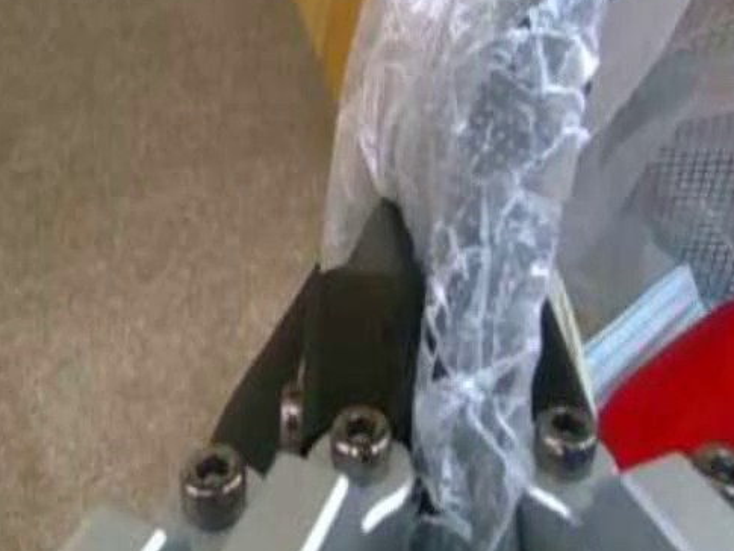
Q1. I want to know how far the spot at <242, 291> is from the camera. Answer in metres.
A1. 0.582 m

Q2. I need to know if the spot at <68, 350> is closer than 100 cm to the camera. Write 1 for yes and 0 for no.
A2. 1

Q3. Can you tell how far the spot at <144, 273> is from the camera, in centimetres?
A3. 56.7 cm

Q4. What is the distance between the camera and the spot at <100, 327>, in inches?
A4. 21.1 in

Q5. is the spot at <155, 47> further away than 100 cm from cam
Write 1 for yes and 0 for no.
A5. 0

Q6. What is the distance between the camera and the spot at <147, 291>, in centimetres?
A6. 56.0 cm

